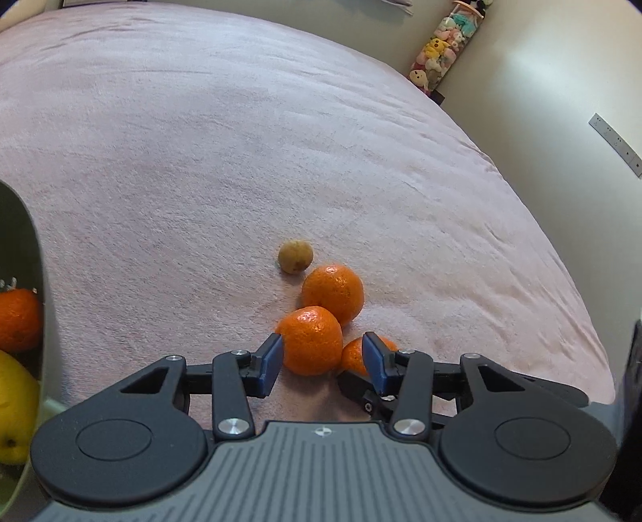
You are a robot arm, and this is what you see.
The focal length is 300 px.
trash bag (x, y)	Not in frame.
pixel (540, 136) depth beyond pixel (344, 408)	109.1 cm.
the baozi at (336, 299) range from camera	Baozi not visible.
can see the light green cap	No.
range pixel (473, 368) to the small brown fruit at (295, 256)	16.8 cm.
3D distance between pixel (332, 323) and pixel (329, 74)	70.7 cm.
